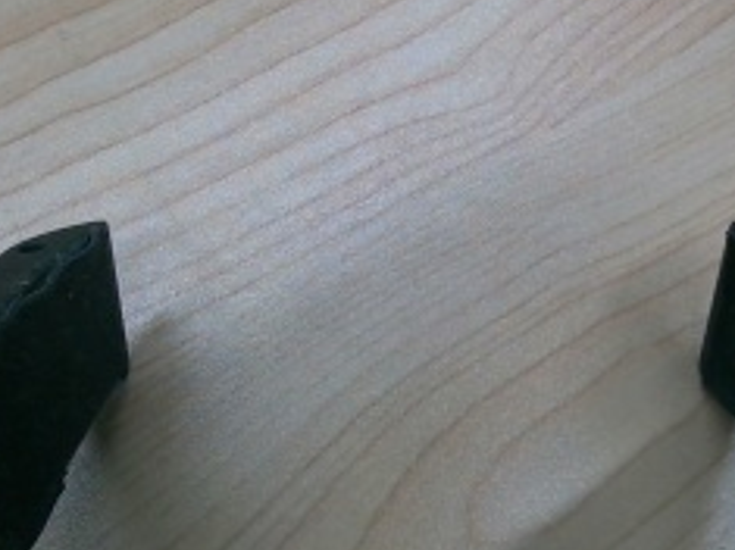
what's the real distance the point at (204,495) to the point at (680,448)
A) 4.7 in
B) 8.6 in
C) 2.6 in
C) 2.6 in
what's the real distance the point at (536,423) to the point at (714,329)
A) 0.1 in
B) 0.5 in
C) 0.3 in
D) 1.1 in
D) 1.1 in
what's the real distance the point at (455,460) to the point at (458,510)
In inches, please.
0.3 in
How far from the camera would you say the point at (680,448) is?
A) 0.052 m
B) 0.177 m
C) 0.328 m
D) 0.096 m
D) 0.096 m
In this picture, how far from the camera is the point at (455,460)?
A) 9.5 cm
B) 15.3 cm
A) 9.5 cm
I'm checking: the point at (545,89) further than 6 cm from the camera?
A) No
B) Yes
B) Yes
